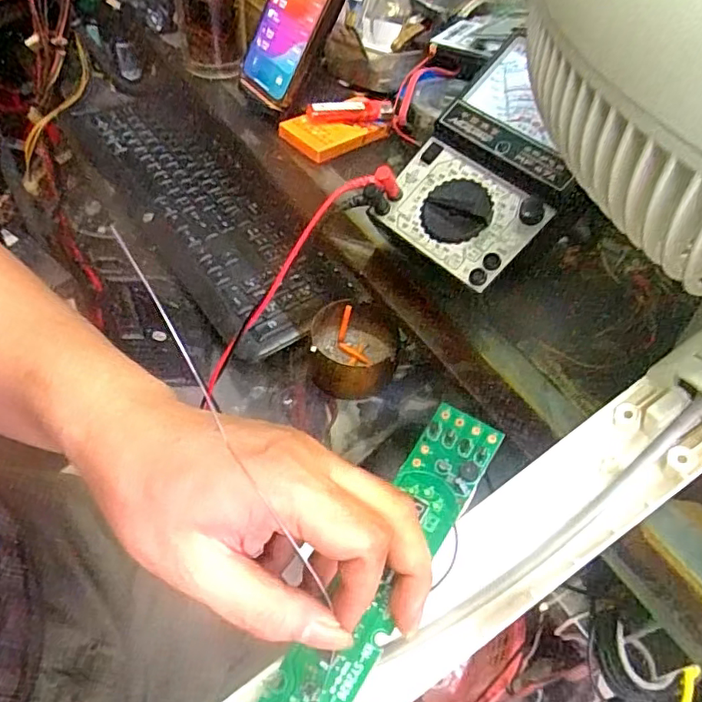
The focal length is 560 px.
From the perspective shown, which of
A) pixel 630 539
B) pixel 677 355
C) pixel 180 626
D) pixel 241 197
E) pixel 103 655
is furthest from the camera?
pixel 241 197

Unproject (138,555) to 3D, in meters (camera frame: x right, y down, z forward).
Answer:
(-0.086, 0.083, 0.228)

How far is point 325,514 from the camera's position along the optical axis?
21.3cm

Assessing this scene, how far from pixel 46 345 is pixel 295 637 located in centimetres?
18.5

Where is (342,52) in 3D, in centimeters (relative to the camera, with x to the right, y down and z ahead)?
(-0.8, -28.3, 53.0)

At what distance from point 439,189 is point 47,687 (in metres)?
0.470

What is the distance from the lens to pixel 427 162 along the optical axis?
392 millimetres

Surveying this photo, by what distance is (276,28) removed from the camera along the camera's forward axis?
0.510 meters

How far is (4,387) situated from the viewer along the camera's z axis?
27.8cm

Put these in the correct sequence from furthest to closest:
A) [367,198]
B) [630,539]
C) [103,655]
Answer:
1. [103,655]
2. [367,198]
3. [630,539]

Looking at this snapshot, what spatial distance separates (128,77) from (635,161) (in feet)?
2.633

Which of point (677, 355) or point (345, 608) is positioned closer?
point (345, 608)

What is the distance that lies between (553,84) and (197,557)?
0.717ft

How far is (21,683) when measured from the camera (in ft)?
1.097

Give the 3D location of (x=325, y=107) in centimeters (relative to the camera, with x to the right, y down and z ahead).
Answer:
(-2.3, -22.1, 51.0)

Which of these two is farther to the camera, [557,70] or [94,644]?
[94,644]

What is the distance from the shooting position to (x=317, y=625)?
0.220 m

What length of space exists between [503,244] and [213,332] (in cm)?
28.8

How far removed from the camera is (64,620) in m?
0.449

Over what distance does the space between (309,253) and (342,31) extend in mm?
203

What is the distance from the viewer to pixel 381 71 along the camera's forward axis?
1.770ft

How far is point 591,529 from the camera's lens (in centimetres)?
24.6
